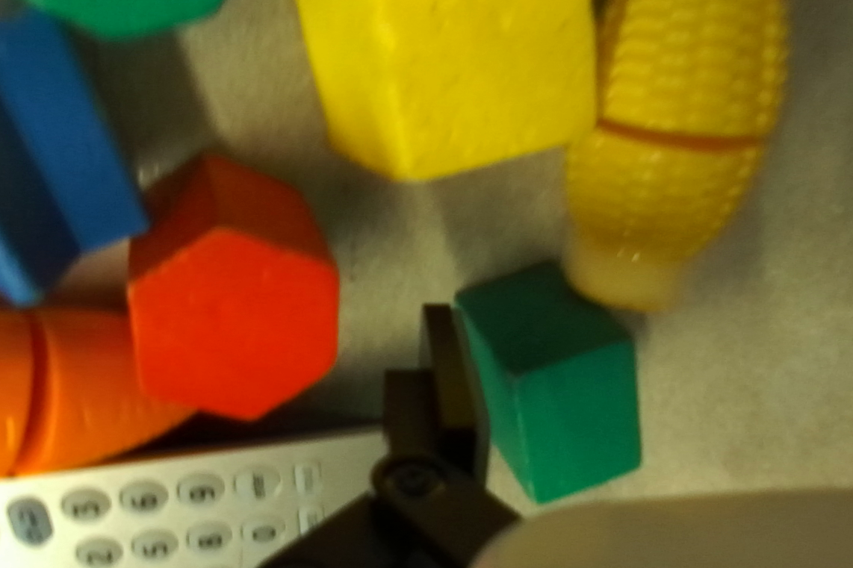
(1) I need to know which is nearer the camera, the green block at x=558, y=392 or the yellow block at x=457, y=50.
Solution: That's the yellow block.
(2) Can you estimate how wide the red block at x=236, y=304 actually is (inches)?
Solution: roughly 1.4 in
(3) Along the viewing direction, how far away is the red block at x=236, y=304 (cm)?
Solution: I'd estimate 13.6 cm.
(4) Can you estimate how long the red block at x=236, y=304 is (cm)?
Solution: Around 5.0 cm long.
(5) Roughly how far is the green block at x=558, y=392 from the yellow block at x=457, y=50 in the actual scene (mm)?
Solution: approx 73 mm
